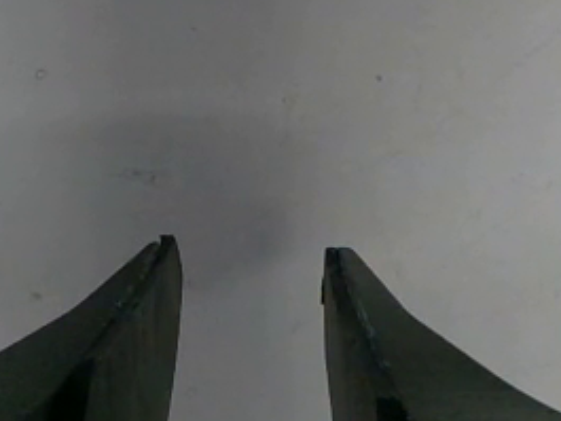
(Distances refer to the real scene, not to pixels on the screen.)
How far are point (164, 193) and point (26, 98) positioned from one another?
0.120 feet

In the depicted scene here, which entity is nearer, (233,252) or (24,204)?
(24,204)

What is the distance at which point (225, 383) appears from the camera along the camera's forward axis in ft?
0.676

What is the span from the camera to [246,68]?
184 millimetres

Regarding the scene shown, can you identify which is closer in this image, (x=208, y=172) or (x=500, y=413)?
(x=500, y=413)

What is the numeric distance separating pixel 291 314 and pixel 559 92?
3.69 inches

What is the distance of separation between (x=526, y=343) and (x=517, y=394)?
0.550 feet

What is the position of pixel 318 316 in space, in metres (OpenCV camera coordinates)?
(0.010, 0.026, 0.211)

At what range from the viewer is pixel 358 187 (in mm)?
205

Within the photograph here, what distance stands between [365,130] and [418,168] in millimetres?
19

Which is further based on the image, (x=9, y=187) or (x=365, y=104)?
(x=365, y=104)

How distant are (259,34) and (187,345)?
0.246 feet

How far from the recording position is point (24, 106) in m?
0.168

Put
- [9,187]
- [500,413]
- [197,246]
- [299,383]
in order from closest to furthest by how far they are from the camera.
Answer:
1. [500,413]
2. [9,187]
3. [197,246]
4. [299,383]

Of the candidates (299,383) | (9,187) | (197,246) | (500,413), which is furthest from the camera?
(299,383)

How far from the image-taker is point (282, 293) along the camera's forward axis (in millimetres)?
205

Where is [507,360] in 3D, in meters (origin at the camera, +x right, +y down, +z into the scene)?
(0.065, 0.043, 0.242)

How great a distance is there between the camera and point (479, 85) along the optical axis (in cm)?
21.0

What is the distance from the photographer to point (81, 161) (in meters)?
0.176

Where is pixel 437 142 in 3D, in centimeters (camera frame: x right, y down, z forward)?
(4.0, -1.7, 21.0)

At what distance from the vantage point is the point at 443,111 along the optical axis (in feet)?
0.683

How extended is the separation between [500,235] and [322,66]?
0.074 meters

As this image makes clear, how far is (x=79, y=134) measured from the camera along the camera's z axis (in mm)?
174
